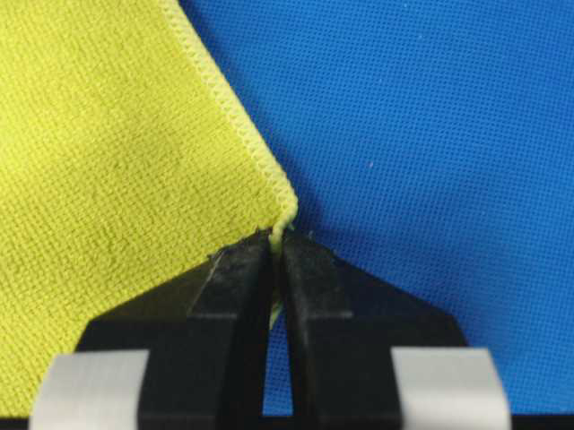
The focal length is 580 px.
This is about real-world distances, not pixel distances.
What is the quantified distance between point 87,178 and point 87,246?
0.019m

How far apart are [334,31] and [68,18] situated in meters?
0.078

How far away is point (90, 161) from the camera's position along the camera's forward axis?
0.541 feet

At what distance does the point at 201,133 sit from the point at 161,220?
1.07 inches

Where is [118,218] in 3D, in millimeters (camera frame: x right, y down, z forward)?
(-46, -1, 163)

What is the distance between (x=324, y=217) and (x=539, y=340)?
6.3cm

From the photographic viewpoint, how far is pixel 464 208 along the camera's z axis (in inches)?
5.93

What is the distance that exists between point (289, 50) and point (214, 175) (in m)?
0.040

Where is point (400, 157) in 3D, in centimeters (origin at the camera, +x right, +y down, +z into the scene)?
(3.1, -1.7, 15.3)

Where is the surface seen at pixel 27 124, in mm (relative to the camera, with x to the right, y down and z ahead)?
(-73, -28, 166)

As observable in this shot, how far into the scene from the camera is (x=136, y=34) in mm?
170

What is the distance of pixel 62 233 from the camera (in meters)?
0.163

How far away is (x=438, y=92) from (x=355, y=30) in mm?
27

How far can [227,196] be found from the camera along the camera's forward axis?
0.541 feet

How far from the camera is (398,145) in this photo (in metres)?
0.153

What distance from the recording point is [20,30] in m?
0.169

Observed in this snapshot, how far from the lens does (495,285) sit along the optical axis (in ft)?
0.489

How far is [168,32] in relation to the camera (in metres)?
0.170
